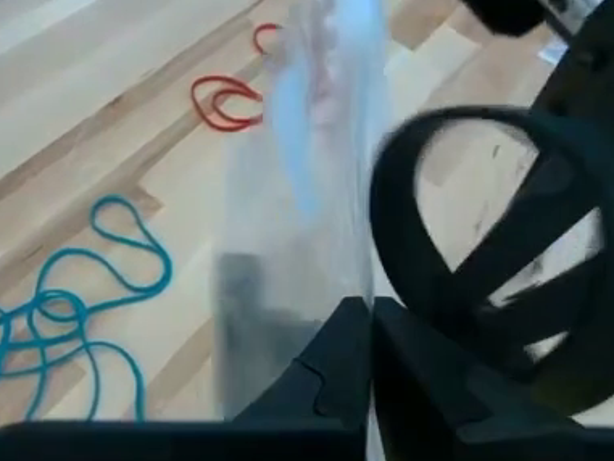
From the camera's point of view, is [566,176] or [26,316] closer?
[566,176]

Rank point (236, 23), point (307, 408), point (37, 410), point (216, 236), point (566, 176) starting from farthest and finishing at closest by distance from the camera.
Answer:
point (236, 23) → point (216, 236) → point (37, 410) → point (566, 176) → point (307, 408)

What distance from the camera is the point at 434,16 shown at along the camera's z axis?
0.472 metres

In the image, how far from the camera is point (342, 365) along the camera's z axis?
0.240 feet

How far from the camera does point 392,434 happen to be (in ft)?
0.241

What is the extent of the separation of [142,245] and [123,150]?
2.96 inches

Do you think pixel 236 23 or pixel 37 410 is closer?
pixel 37 410

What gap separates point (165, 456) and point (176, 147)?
0.338m

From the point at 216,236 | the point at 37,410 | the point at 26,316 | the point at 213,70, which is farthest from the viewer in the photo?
the point at 213,70

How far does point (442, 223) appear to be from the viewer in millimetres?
356

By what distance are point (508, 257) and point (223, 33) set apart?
14.56 inches

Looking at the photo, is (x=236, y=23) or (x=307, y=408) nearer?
(x=307, y=408)

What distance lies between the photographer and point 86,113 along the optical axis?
14.14 inches

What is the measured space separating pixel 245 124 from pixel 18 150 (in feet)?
0.492

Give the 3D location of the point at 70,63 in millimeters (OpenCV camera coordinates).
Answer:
(-173, -122, 379)

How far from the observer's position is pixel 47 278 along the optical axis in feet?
0.973

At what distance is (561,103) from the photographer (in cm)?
11.7

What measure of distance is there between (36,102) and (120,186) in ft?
0.303

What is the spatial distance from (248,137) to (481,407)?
325 millimetres

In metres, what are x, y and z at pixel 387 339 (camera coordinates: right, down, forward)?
(0.013, 0.017, 0.084)

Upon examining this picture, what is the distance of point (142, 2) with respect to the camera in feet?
1.386

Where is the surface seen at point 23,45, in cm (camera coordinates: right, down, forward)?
(-20.8, -13.6, 38.1)

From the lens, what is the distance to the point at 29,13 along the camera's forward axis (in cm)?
39.8
